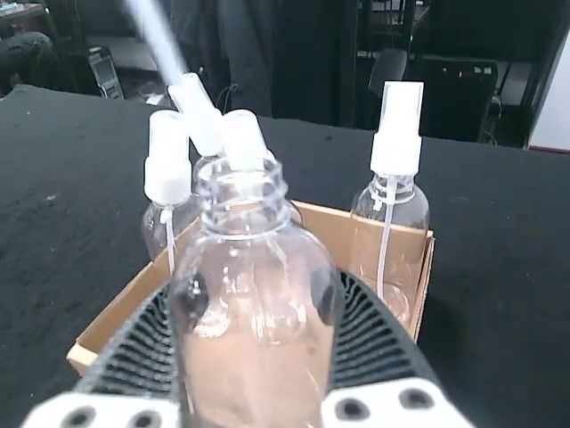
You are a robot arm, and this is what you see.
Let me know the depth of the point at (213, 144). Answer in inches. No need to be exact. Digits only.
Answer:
9
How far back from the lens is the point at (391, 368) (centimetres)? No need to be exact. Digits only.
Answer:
9
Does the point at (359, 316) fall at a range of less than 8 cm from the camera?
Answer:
Nope
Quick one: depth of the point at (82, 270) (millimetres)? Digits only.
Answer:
298
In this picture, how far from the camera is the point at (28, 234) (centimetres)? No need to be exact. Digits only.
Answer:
33
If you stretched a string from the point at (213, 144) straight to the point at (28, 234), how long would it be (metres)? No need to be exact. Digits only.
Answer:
0.21
